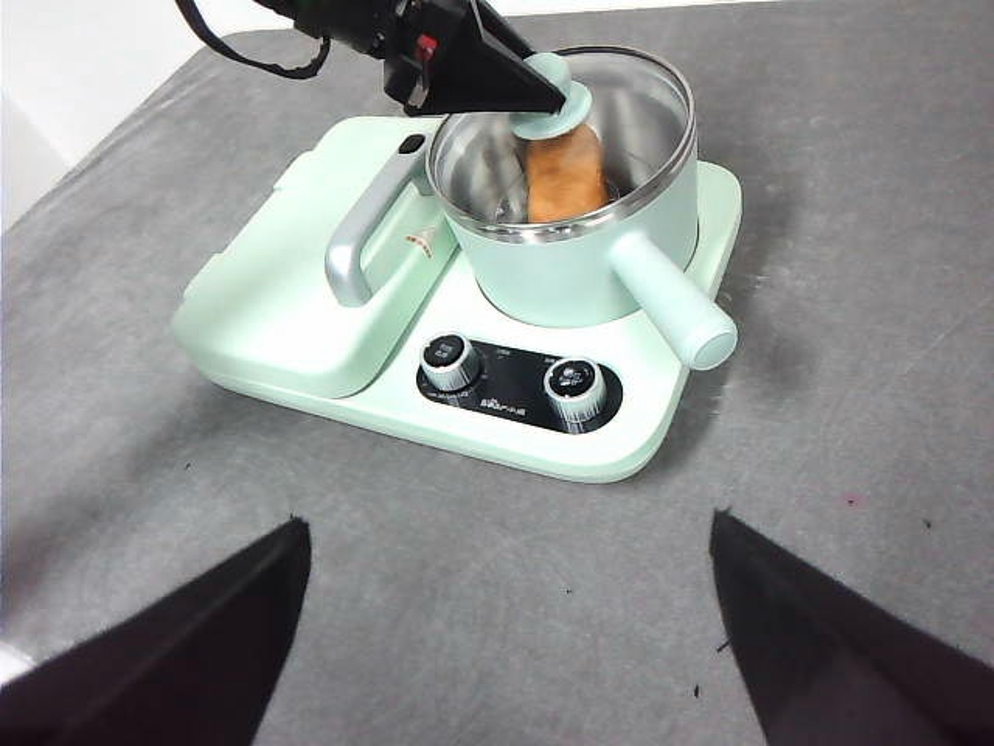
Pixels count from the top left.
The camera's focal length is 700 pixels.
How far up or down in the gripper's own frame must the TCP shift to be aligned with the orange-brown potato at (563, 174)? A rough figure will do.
Up by 3 cm.
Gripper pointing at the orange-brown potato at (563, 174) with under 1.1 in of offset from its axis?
No.
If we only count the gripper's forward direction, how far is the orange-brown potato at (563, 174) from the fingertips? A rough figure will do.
31 cm.
